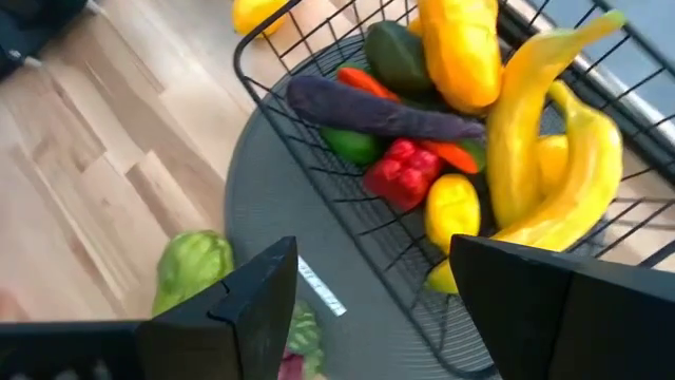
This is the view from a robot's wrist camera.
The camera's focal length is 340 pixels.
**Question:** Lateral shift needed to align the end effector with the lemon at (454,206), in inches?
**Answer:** Something like 3.3 in to the right.

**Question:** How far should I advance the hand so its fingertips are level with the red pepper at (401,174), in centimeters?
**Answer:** Close to 16.9 cm.

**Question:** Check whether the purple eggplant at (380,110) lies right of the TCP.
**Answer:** yes

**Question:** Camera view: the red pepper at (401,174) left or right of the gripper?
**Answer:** Should be right.

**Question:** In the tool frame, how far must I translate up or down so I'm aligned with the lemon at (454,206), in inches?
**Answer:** For the arm to point straight at the lemon at (454,206), its up/down shift in the gripper's own frame is 2.3 in down.

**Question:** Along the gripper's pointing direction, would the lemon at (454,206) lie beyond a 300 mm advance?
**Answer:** no

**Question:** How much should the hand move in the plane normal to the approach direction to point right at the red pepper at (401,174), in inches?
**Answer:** The in-plane displacement from the gripper axis to the red pepper at (401,174) amounts to 1.4 in to the right and 1.2 in down.

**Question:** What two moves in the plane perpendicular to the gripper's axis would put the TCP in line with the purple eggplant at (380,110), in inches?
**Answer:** It's 0.7 in to the right and 0.8 in up in the gripper's frame.

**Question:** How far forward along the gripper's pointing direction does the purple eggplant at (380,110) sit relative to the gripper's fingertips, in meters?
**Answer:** The purple eggplant at (380,110): 0.178 m.

